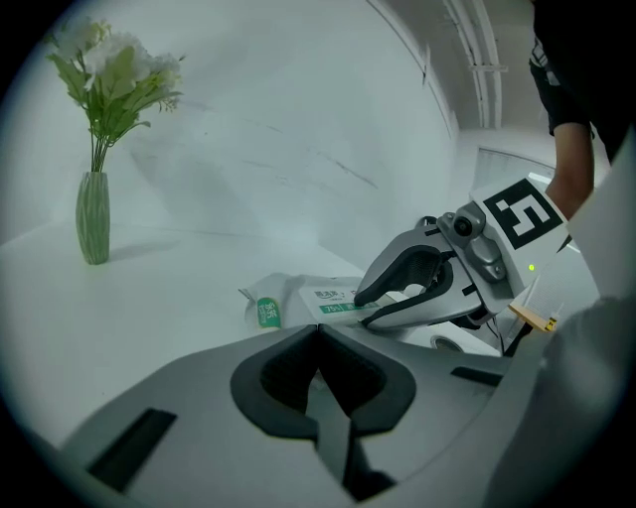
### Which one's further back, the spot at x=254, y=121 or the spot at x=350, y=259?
the spot at x=350, y=259

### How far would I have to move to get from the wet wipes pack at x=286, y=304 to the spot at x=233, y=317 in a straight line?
77 millimeters

